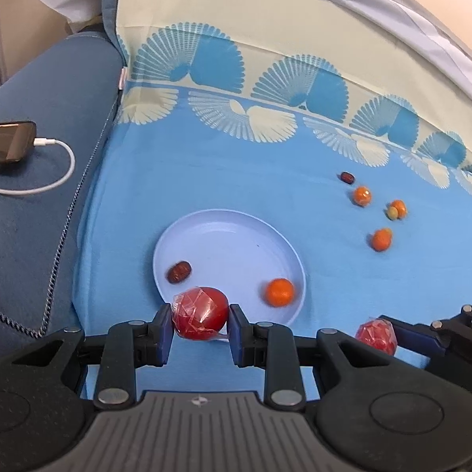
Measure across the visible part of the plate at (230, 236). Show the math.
Real span ≈ 20.4 cm
Edge pixels: (155, 246), (305, 280)
Span in the image = √((305 - 155)² + (280 - 246)²) = 154 px
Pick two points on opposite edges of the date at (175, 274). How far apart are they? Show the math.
Real span ≈ 3.4 cm
Edge pixels: (168, 281), (189, 264)
Span in the image = √((189 - 168)² + (281 - 264)²) = 27 px
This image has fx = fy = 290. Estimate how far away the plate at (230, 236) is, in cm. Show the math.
Distance from the camera = focal length · real span / span in the image = 290 · 20.4 / 154 = 38.4 cm
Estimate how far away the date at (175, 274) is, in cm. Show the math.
Distance from the camera = focal length · real span / span in the image = 290 · 3.4 / 27 = 36.5 cm
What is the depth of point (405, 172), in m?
0.663
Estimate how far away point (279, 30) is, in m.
0.550
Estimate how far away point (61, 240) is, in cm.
32.2
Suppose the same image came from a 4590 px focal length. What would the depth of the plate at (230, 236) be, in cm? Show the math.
Distance from the camera = focal length · real span / span in the image = 4590 · 20.4 / 154 = 608.0 cm
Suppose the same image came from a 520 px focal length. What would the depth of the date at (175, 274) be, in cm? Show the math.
Distance from the camera = focal length · real span / span in the image = 520 · 3.4 / 27 = 65.5 cm
